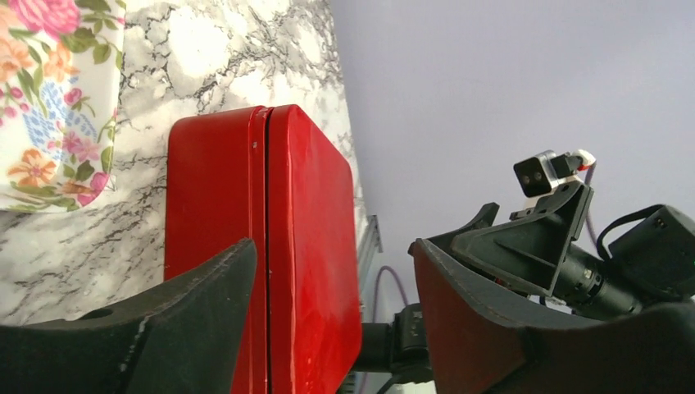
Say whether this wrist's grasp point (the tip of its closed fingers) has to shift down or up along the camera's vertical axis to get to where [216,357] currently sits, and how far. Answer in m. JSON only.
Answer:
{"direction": "down", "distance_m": 0.027}

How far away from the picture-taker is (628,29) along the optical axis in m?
0.531

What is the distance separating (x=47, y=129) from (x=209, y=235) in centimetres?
8.2

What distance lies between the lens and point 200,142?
0.196 metres

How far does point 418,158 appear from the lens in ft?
2.221

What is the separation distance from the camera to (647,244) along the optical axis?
0.985ft

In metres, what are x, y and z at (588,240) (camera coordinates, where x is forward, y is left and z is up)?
(0.639, -0.431, -0.071)

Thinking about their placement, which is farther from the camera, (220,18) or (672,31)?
(672,31)

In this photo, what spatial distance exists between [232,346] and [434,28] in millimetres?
597

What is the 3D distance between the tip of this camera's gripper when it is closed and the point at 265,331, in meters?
0.066

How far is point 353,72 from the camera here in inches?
24.87

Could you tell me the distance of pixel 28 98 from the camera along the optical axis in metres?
0.131

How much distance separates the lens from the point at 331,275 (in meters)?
0.249

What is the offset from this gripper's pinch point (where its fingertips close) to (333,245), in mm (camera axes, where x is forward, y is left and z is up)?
(111, 5, -14)

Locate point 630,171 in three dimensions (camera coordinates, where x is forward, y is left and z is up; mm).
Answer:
(610, -486, 52)

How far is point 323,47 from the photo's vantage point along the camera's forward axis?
50.9 centimetres

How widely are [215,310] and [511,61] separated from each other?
62.2 cm

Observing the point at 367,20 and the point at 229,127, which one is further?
the point at 367,20

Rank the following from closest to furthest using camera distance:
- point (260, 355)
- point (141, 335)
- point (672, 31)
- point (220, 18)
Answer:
point (141, 335)
point (260, 355)
point (220, 18)
point (672, 31)

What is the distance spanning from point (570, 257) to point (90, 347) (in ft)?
1.167

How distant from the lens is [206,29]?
0.244 m

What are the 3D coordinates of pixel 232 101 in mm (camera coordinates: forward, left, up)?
(270, 90, 76)

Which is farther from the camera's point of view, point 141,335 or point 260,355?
point 260,355

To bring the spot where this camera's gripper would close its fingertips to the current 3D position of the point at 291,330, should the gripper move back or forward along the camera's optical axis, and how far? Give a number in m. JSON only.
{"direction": "forward", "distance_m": 0.028}

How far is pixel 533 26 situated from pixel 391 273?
537 mm

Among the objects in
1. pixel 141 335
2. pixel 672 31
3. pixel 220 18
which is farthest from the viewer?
pixel 672 31

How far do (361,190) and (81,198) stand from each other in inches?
21.78
